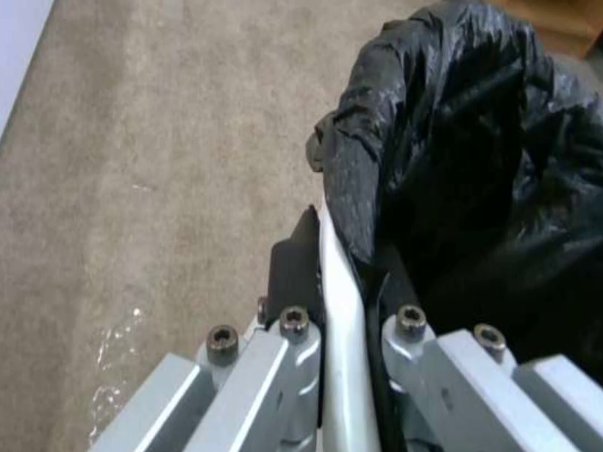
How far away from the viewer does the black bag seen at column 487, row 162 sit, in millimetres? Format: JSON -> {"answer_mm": 186}
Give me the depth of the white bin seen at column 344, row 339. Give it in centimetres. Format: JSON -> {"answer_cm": 10.0}
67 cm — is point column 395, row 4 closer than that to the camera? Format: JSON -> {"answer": false}
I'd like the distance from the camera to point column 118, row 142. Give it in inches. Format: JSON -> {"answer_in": 22.7}
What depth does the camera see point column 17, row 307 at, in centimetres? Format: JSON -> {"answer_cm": 42.1}
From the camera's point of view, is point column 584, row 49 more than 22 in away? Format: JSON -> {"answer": true}
